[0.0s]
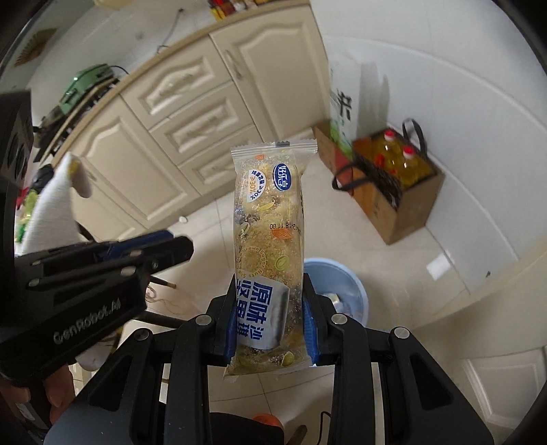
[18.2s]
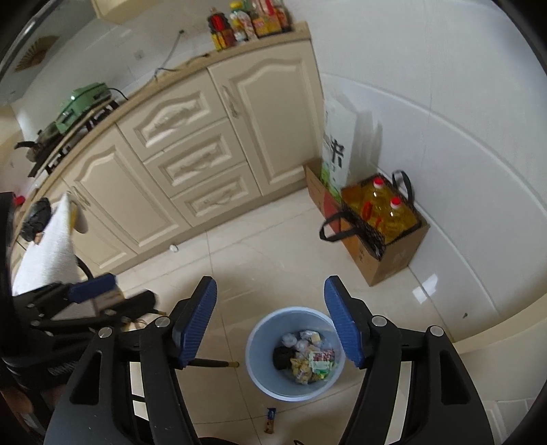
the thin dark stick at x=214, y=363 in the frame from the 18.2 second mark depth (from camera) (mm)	550
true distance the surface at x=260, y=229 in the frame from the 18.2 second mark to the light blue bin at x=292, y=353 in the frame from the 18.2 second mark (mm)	602
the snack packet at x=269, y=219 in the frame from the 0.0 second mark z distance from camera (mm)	99
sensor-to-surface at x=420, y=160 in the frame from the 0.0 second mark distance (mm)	477
